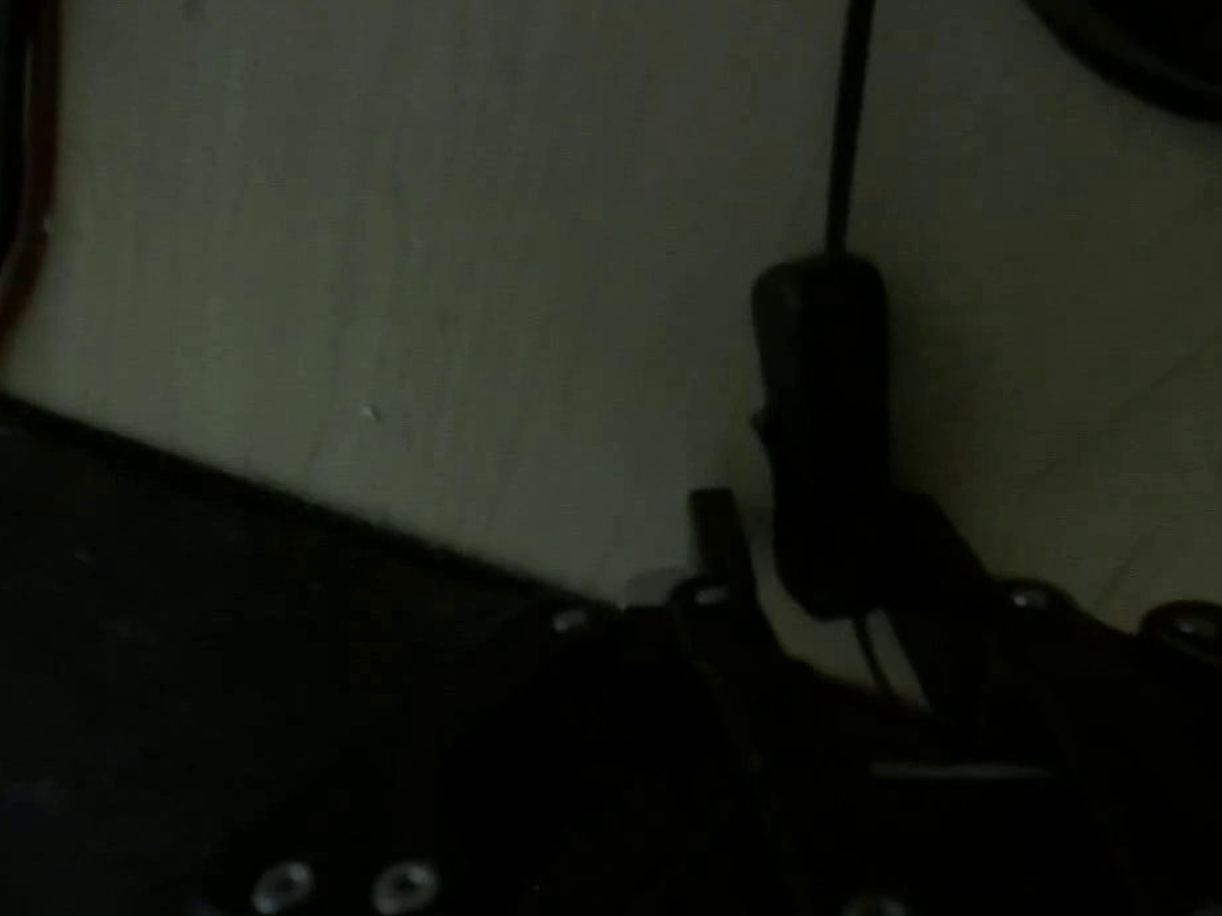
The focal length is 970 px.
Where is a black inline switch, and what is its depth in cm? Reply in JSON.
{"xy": [817, 298], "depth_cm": 14.3}
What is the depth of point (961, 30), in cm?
14.2
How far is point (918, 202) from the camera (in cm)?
15.1
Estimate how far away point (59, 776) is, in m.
0.197
